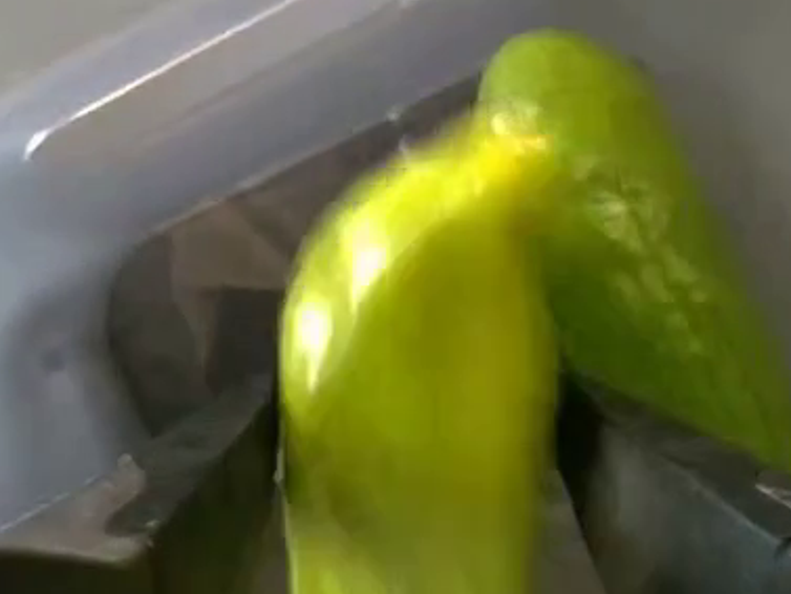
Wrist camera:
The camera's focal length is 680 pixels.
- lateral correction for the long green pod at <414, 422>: 0.3 centimeters left
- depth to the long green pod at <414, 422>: 9.0 centimeters
